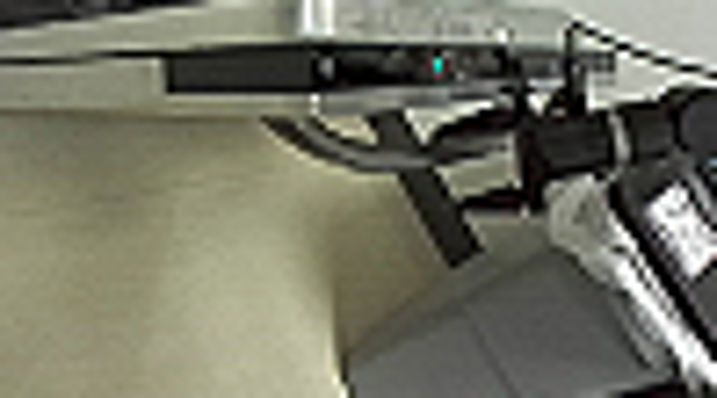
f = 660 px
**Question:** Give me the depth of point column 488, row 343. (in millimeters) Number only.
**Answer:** 1084

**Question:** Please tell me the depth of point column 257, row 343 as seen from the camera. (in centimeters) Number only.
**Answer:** 118.5

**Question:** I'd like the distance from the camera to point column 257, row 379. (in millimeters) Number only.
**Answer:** 1149

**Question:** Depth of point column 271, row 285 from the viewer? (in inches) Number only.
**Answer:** 50.0

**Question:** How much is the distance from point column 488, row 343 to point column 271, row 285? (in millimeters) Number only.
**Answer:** 426

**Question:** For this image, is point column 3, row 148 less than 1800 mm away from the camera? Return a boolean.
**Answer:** true

